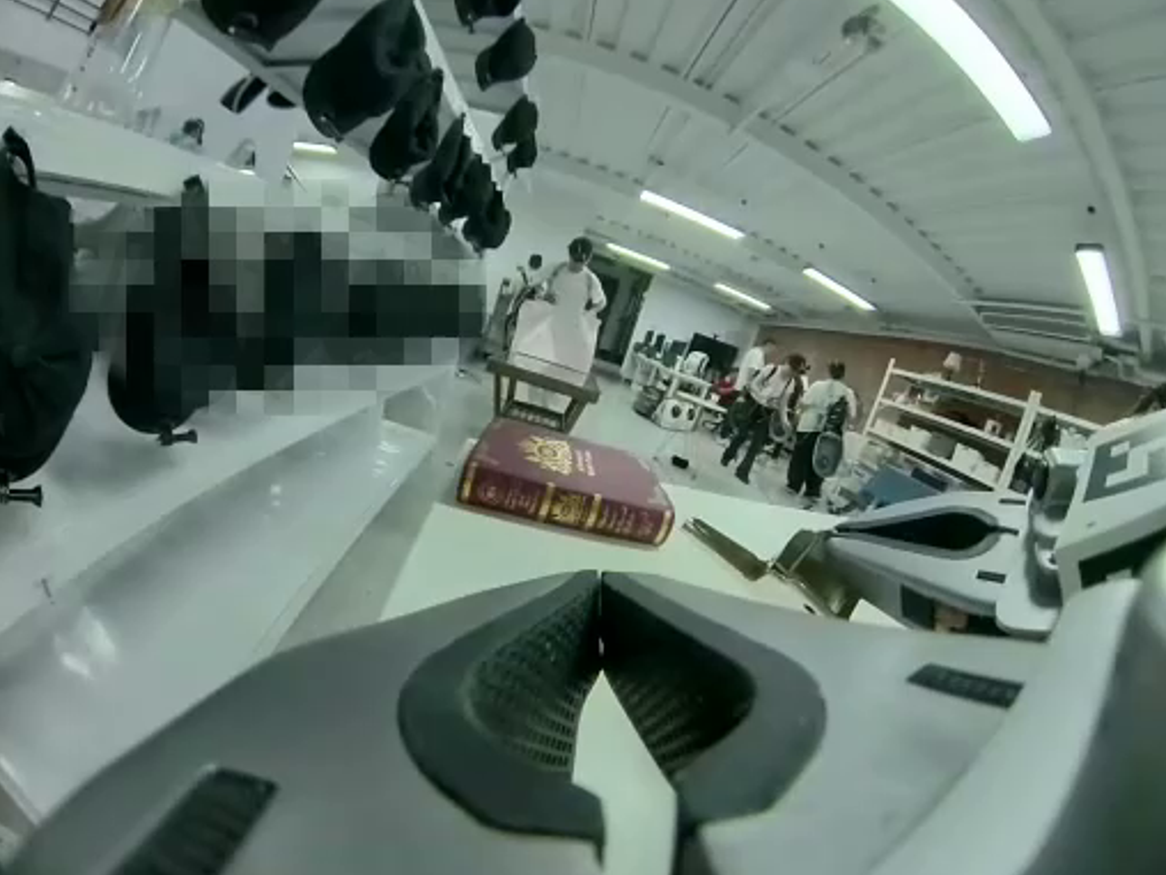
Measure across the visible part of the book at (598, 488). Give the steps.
Physical size: about 21.3 cm
Endpoints: (470, 457), (670, 506)
Size in pixels = sqrt((670 - 470)^2 + (506 - 457)^2) = 206 px
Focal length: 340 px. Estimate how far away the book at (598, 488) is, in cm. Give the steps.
Depth = focal length * physical size / size in pixels = 340 * 21.3 / 206 = 35.2 cm
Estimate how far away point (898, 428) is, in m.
3.535
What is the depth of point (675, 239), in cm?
454.4
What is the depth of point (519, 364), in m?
1.847
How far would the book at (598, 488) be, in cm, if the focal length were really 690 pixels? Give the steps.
Depth = focal length * physical size / size in pixels = 690 * 21.3 / 206 = 71.3 cm
